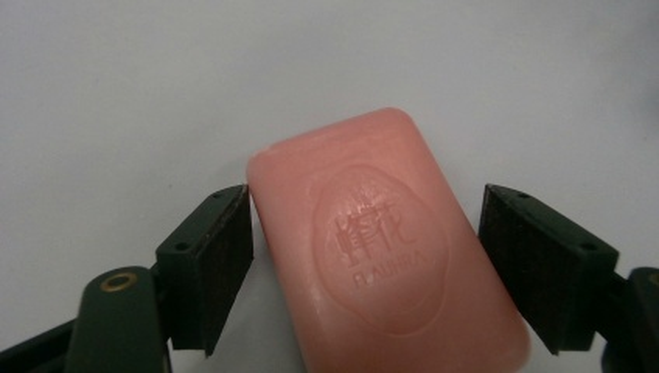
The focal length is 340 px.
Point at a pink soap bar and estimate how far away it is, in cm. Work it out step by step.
Location: (401, 306)
Endpoints: (284, 291), (472, 232)
Apparent size = sqrt((472 - 284)^2 + (291 - 232)^2) = 197 px
True size ≈ 4.9 cm
Distance from the camera = focal length * true size / apparent size = 340 * 4.9 / 197 = 8.5 cm
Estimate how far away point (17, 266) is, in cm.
11.0
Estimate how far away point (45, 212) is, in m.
0.116
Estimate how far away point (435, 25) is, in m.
0.145
